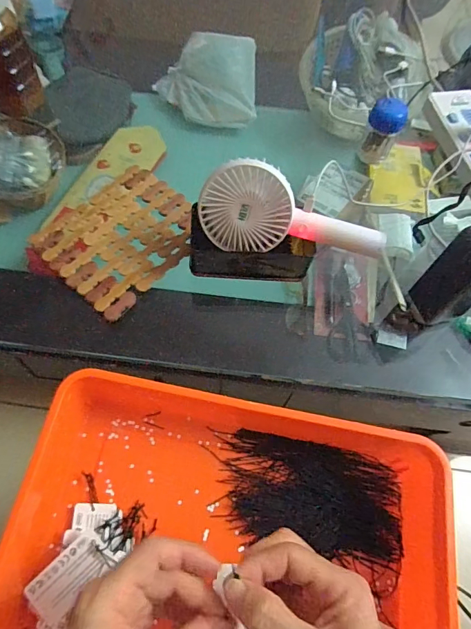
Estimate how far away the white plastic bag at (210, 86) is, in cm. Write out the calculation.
Edge pixels: (151, 86), (255, 86)
Real size ≈ 23.0 cm
Size in pixels = 255 − 151 = 104 px
Focal length ≈ 410 px
Depth = focal length × real size / size in pixels = 410 × 23.0 / 104 = 90.7 cm
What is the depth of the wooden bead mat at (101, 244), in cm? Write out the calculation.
Edge pixels: (68, 286), (173, 189)
Real size ≈ 18.6 cm
Size in pixels = √((173 − 68)² + (286 − 189)²) = 143 px
Depth = focal length × real size / size in pixels = 410 × 18.6 / 143 = 53.3 cm
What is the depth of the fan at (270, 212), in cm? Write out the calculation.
Edge pixels: (201, 226), (383, 233)
Real size ≈ 20.0 cm
Size in pixels = √((383 − 201)² + (233 − 226)²) = 182 px
Depth = focal length × real size / size in pixels = 410 × 20.0 / 182 = 45.1 cm
